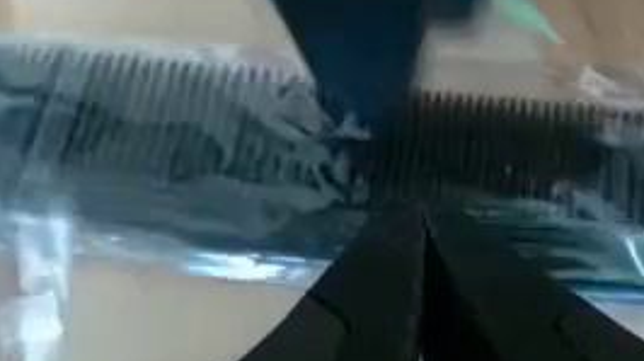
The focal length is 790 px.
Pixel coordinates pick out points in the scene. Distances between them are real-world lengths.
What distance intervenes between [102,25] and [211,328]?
5.1cm

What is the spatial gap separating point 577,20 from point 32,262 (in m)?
0.089

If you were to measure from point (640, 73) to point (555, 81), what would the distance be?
0.011m

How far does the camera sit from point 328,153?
0.115 m

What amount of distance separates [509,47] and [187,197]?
0.052m

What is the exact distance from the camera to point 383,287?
0.256ft

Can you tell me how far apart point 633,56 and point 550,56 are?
1.1 centimetres

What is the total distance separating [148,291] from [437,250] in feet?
0.168

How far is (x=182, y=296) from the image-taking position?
0.120 m

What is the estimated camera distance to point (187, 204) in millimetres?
117

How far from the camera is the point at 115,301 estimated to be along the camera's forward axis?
0.396 feet

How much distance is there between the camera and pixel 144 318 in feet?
0.392

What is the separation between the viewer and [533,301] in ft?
0.244

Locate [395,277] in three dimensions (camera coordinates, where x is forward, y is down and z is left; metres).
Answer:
(0.080, 0.010, -0.007)

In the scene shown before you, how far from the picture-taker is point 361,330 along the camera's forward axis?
69mm

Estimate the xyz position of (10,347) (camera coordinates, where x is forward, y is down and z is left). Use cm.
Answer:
(12.0, 2.4, 4.6)

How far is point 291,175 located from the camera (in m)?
0.116

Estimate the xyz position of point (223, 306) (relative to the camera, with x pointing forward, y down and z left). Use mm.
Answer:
(118, 18, 14)
